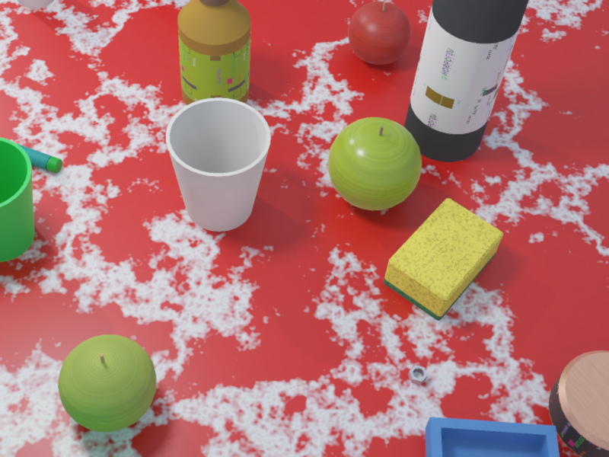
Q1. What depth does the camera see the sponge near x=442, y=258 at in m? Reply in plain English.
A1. The depth of the sponge near x=442, y=258 is 0.755 metres.

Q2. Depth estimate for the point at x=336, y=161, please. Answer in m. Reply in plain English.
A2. Looking through the camera, the point at x=336, y=161 is about 0.784 metres away.

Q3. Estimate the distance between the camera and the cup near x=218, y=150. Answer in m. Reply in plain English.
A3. The z-distance from the camera to the cup near x=218, y=150 is 0.805 metres.

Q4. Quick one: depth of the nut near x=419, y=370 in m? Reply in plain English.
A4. The estimated depth of the nut near x=419, y=370 from the camera is 0.729 metres.

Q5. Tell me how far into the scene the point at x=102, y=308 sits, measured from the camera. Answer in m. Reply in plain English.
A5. From the lens, the point at x=102, y=308 is about 0.745 metres away.

